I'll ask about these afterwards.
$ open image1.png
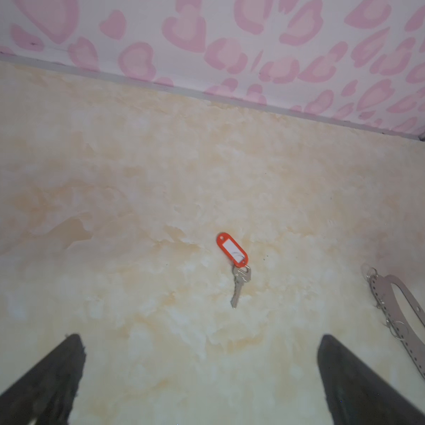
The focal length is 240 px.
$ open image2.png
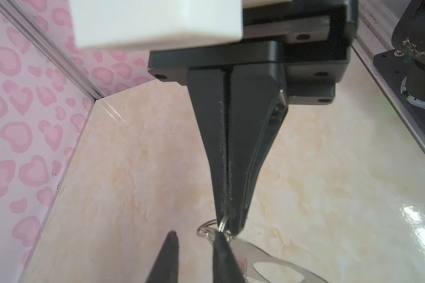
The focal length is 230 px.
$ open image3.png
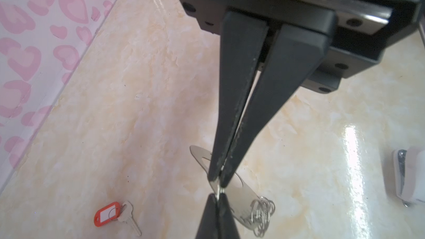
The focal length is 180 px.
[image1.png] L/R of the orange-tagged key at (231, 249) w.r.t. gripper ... right
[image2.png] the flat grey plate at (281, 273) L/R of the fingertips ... right
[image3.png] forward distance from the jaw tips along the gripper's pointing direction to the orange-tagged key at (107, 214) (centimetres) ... 11.1
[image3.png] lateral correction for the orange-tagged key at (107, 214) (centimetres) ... left 16.5
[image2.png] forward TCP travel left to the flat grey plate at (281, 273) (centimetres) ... 11.0
